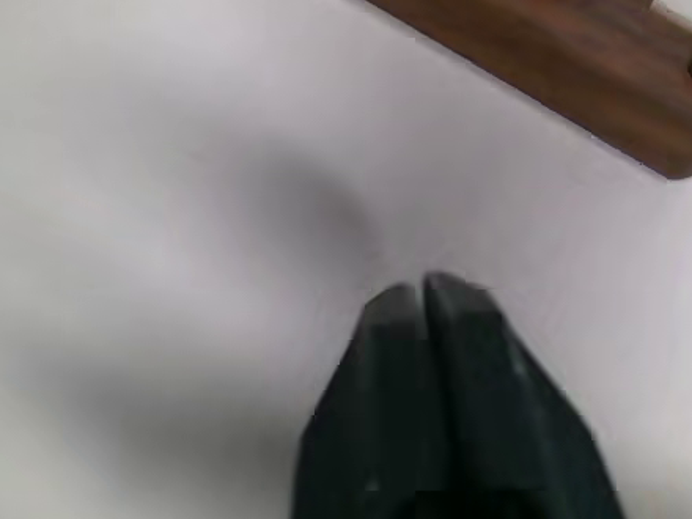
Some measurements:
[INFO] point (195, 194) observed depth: 11 cm
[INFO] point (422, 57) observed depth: 13 cm
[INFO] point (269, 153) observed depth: 12 cm
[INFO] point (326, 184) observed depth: 12 cm
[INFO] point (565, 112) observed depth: 13 cm
